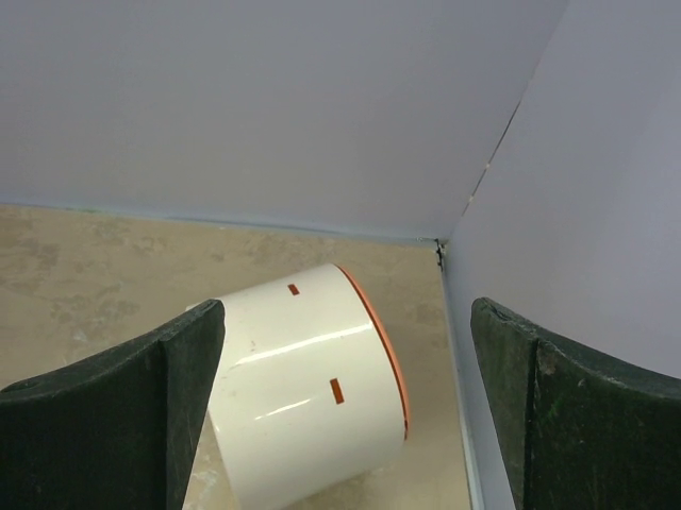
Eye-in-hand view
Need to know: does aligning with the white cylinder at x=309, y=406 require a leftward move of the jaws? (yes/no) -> yes
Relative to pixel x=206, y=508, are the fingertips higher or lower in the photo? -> higher
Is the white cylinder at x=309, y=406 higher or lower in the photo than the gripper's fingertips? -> lower
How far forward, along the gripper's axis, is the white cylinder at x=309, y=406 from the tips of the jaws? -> 4.7 centimeters
